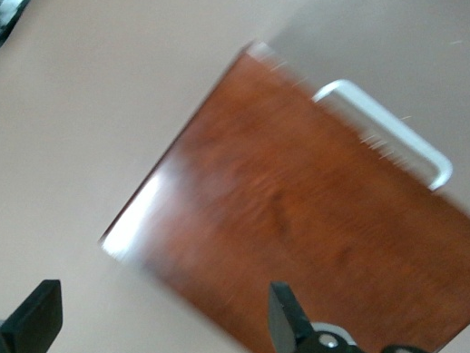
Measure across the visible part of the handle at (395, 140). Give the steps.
True span ~ 16.6 cm
Edges: (326, 86), (446, 180)
Apparent span = sqrt((446 - 326)**2 + (180 - 86)**2) = 152 px
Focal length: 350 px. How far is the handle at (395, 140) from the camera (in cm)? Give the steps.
Distance = focal length * true span / apparent span = 350 * 16.6 / 152 = 38.2 cm
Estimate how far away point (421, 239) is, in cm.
33.9
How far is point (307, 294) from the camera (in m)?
0.36
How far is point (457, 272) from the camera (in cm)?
33.9
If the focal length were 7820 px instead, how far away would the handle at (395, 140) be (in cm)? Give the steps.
Distance = focal length * true span / apparent span = 7820 * 16.6 / 152 = 854.0 cm
